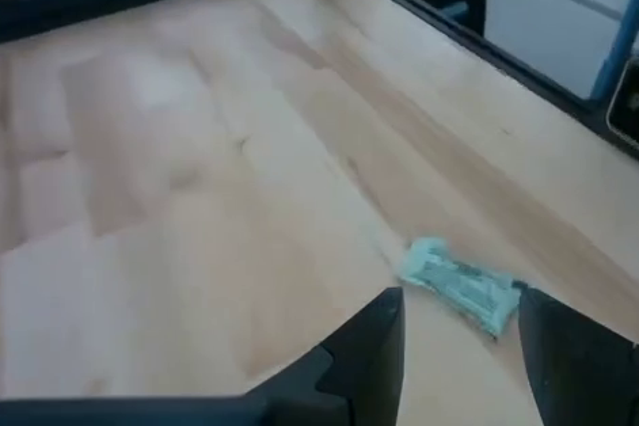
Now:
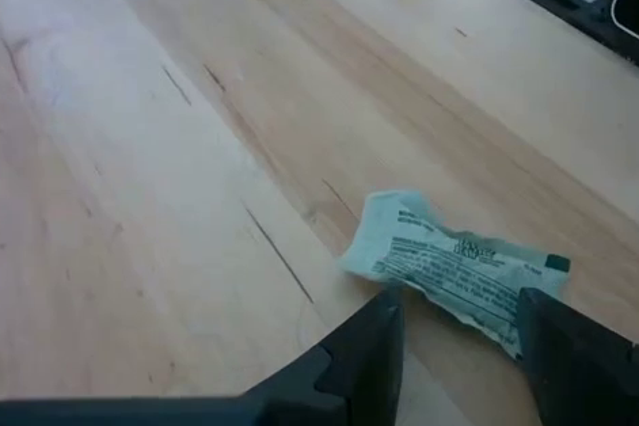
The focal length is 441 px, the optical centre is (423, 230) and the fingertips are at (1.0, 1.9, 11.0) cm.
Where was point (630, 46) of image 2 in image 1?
[621, 142]
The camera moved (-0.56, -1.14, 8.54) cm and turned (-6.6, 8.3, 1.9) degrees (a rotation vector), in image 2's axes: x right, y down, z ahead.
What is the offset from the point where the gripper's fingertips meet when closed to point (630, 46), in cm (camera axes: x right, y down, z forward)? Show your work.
In image 1: (621, 142)
Lens distortion: small
Without the rotation = (621, 142) rotated by (6.6, -8.3, -1.9) degrees = (549, 88)
Parallax in x = 549 − 630 = -81 px
Pixels from centre = 549 − 423 = 126 px
Depth = (focal length × move right − pixels from centre × move ahead) ÷ parallax = (441 × (-0.56) − 126 × 8.54) ÷ (-81) = (-246.96 − 1076.04) ÷ (-81) = -1323 ÷ (-81) = 16.3 cm
Right of the camera = (x − centre x) × depth ÷ focal length = (630 − 423) × 16.3 ÷ 441 = 7.7 cm
Down from the camera = (y − centre y) × depth ÷ focal length = (46 − 230) × 16.3 ÷ 441 = -6.8 cm
Offset = (right, down, depth) − fingertips = (7.7, -6.8, 16.3) − (1.0, 1.9, 11.0) = (6.7, -8.7, 5.3) cm
Between the fingers? no
